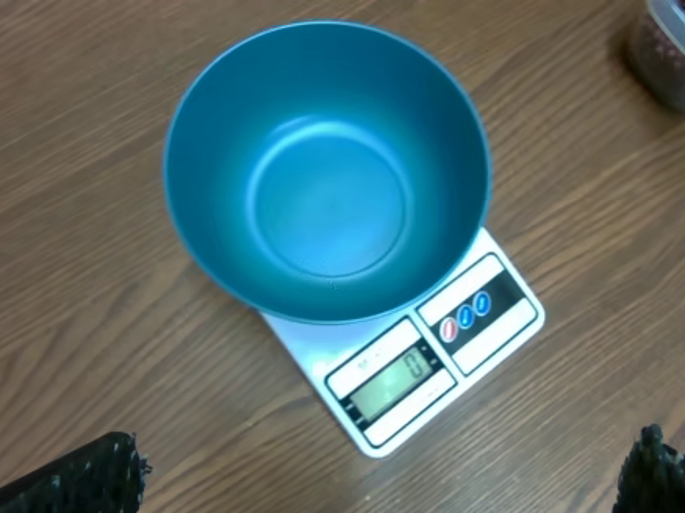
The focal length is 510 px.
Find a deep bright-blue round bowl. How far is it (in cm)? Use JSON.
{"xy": [327, 172], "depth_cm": 32.7}
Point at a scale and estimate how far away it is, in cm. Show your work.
Pixel: (390, 366)
Opposite edges: (317, 390), (505, 255)
Apparent size = √((505 − 317)² + (390 − 255)²) = 231 px
Real size ≈ 15.2 cm
Depth = focal length × real size ÷ apparent size = 510 × 15.2 ÷ 231 = 33.6 cm
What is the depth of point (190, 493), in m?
0.310
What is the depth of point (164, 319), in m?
0.332
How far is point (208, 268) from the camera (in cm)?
24.1
